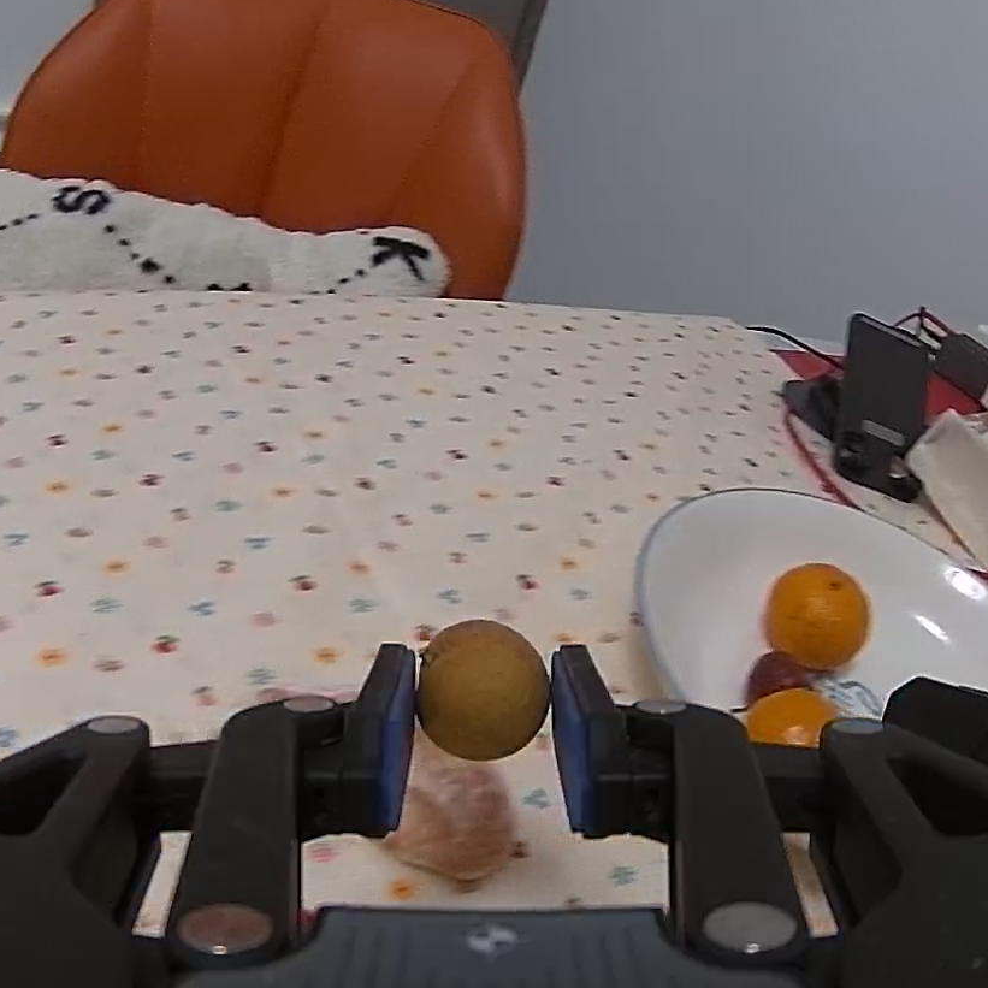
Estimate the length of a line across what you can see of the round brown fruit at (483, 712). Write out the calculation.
Physical span ≈ 2.4 cm
Edges: (483, 620), (483, 762)
Apparent span = 762 - 620 = 142 px
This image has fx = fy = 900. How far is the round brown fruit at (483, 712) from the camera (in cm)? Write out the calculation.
Depth = focal length * physical span / apparent span = 900 * 2.4 / 142 = 15.2 cm
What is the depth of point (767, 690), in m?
0.298
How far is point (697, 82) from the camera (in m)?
1.367
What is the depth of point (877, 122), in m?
1.075
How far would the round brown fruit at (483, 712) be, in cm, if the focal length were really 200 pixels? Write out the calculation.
Depth = focal length * physical span / apparent span = 200 * 2.4 / 142 = 3.4 cm
